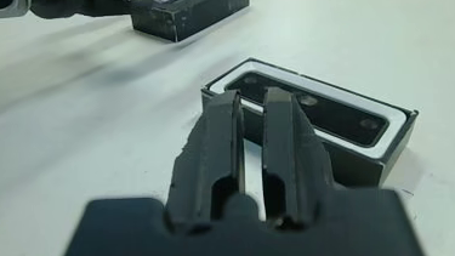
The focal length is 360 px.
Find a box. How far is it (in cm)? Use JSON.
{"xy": [170, 15], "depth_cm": 28.9}
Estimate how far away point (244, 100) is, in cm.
19.0
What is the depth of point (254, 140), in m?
0.19
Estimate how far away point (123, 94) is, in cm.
23.5
